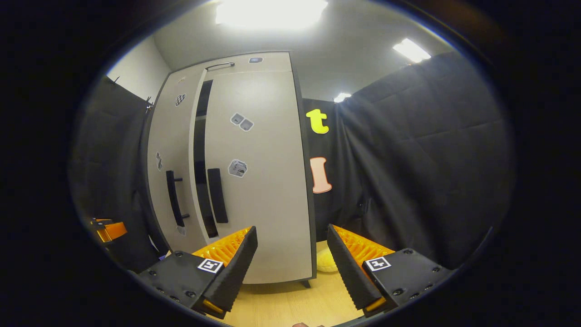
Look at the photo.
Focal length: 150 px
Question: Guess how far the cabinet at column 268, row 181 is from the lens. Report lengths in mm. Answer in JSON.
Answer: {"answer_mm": 321}

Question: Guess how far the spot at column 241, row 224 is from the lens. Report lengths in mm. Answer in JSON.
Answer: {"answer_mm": 293}

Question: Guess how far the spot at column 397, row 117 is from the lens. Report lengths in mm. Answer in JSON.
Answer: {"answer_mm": 690}

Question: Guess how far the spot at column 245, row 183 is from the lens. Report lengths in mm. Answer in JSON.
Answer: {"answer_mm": 300}

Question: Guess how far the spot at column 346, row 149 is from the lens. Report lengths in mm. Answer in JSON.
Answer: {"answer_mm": 1178}

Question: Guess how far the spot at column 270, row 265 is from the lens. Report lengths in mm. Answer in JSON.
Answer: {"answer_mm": 315}

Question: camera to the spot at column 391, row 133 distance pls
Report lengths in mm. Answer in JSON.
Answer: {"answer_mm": 745}

